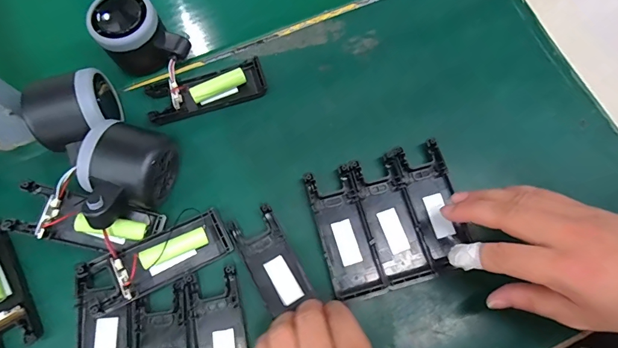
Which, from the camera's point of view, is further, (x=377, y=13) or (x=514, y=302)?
(x=377, y=13)

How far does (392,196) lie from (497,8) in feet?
0.728

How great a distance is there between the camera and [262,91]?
0.336m

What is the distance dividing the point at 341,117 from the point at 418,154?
0.074 m

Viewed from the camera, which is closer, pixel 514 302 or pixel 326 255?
pixel 514 302

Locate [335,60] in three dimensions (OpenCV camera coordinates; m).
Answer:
(0.024, -0.106, 0.355)

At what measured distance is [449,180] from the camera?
1.057 ft

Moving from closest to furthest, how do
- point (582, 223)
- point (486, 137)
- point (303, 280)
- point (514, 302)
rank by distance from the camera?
point (582, 223), point (514, 302), point (303, 280), point (486, 137)

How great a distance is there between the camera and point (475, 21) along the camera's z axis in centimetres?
36.7

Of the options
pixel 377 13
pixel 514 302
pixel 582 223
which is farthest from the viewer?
pixel 377 13

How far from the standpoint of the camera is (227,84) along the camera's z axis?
33.8 centimetres

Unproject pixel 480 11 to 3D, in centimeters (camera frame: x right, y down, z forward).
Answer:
(16.7, -15.9, 37.2)

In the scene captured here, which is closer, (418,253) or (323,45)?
(418,253)

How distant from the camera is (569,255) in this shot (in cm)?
21.4

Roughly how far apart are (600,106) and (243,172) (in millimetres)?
323

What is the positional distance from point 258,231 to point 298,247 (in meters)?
0.034

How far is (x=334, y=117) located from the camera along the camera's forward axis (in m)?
0.342

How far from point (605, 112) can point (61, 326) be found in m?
0.495

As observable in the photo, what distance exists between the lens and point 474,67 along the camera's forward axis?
13.98 inches

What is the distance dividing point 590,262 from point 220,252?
241 mm

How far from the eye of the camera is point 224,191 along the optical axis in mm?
315

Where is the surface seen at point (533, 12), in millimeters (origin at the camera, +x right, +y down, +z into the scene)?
(219, -158, 372)

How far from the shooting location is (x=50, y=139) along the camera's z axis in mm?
293
